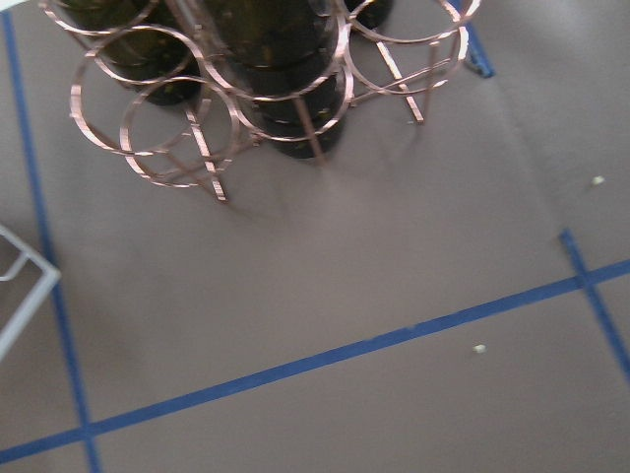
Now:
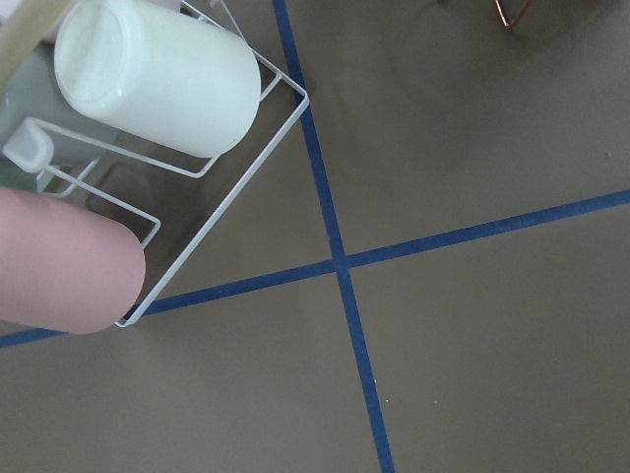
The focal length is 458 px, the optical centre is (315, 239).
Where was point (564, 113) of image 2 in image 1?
[280, 273]
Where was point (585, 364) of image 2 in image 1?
out of view
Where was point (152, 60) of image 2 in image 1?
out of view
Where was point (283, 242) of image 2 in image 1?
[30, 410]
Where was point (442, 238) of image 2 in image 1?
[173, 400]
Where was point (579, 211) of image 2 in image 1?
[297, 366]
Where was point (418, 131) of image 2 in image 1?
[153, 296]
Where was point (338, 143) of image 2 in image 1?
[82, 311]
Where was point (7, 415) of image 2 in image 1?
out of view
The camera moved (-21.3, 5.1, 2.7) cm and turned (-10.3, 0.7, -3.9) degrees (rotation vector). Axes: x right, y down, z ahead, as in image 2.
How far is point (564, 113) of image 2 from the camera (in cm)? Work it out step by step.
Same point in image 1: (280, 273)
Lens distortion: small
Without the rotation = (280, 273) rotated by (10.3, -0.7, 3.9) degrees = (275, 188)
Disparity in x = 275 - 564 = -289 px
Pixels from centre = 275 - 315 = -40 px
Depth = (focal length * move right - pixels from centre * move ahead) / disparity = (458 * (-21.3) - (-40) * 2.7) / (-289) = (-9755.4 - (-108)) / (-289) = -9647.4 / (-289) = 33.4 cm
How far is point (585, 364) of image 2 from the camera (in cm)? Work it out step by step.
Same point in image 1: out of view, so can't triangulate
Depth by eye ≈ 32.8 cm
